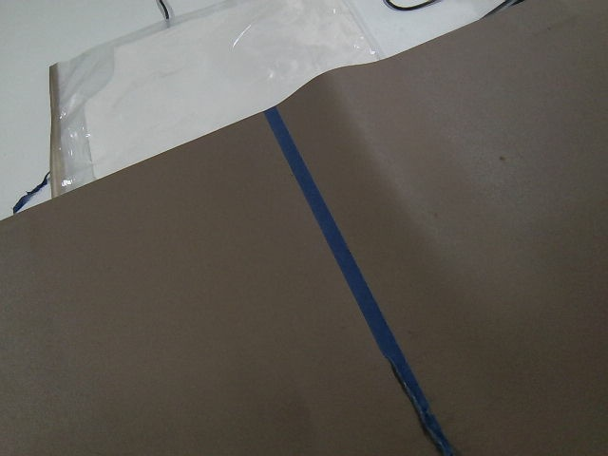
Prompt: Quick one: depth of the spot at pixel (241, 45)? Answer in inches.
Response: 20.4 in from the camera.

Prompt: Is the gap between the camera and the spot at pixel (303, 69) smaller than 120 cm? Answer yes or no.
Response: Yes.

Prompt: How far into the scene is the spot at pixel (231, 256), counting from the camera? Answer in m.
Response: It's 0.287 m away.

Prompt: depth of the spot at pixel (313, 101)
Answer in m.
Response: 0.329 m or so.

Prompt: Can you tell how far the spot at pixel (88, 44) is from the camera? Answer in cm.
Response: About 56.2 cm from the camera.

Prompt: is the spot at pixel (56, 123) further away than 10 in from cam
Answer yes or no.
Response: Yes.

